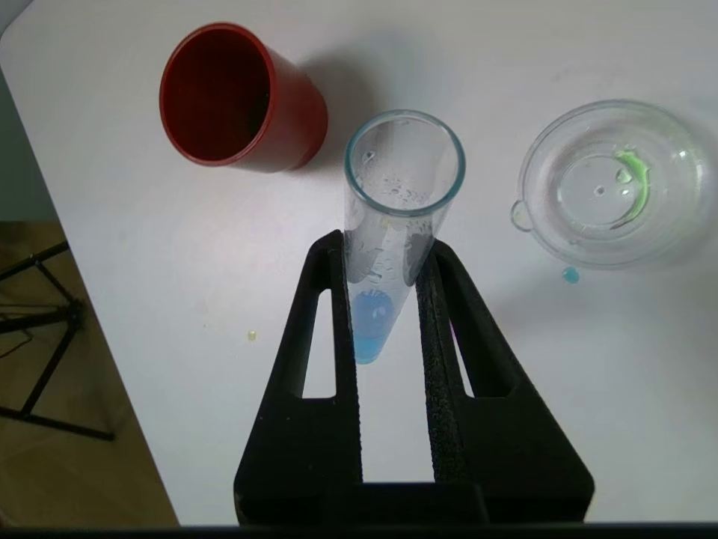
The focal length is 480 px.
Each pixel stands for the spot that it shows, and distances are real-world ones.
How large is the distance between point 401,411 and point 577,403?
4.57 inches

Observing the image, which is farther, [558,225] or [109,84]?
[109,84]

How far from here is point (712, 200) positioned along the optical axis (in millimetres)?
278

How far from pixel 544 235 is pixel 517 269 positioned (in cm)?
2.7

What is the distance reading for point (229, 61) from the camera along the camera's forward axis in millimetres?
311

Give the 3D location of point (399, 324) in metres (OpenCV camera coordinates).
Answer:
(0.028, 0.039, 0.346)

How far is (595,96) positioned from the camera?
29.4 cm

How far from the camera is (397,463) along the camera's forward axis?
13.93 inches

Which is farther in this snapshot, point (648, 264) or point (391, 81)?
point (391, 81)

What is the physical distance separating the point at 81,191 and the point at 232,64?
227mm

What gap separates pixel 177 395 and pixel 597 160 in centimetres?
37.5

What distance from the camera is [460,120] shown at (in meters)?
0.322

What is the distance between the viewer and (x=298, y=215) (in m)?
0.367

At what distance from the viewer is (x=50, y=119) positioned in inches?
17.76

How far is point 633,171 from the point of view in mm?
289

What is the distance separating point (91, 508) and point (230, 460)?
5.060 ft

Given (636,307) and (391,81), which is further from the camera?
(391,81)

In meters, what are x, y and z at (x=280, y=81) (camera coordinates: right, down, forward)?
(-0.045, -0.107, 0.271)

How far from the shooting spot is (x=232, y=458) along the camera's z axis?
0.406 m

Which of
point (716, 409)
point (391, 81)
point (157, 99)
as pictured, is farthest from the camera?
point (157, 99)

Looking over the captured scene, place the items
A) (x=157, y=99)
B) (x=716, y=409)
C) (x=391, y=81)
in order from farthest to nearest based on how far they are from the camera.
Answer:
(x=157, y=99)
(x=391, y=81)
(x=716, y=409)

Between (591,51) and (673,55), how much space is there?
4.3 centimetres

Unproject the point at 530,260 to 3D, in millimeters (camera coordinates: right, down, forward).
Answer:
(110, -6, 313)
